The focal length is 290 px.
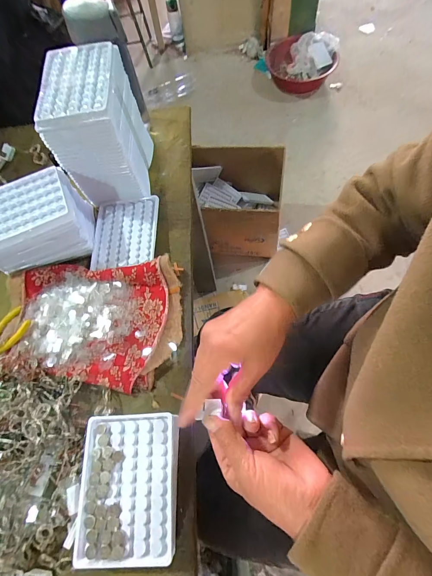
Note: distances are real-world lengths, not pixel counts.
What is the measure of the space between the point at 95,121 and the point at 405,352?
0.375 m

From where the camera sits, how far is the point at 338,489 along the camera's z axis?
244 millimetres

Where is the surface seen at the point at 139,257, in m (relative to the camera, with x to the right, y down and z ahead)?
(-0.107, -0.043, 0.413)

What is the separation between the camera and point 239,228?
1.021 meters

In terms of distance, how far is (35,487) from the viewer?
310 mm

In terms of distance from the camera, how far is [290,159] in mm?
1485

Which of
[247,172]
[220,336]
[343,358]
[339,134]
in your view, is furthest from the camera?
[339,134]

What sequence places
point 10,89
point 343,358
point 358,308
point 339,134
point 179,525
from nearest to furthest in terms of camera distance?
point 179,525 < point 343,358 < point 358,308 < point 10,89 < point 339,134

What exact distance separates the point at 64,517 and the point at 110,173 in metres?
0.412

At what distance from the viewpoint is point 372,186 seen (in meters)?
0.314

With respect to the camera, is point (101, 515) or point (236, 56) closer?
point (101, 515)

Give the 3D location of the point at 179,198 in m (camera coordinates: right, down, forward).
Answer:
(-0.059, -0.143, 0.473)

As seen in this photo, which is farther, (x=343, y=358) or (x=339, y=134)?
(x=339, y=134)

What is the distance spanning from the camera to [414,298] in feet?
0.660

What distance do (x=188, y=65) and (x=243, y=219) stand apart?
4.326 ft

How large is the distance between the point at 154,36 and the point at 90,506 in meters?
2.275

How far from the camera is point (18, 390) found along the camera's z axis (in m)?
0.329

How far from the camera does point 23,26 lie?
0.654m

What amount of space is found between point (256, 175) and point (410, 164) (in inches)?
35.62

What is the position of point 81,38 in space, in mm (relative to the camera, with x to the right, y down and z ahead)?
(-176, -326, 384)

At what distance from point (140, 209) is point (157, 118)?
0.682ft

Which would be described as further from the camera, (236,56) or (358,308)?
(236,56)

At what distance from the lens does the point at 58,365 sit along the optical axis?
36.0 centimetres
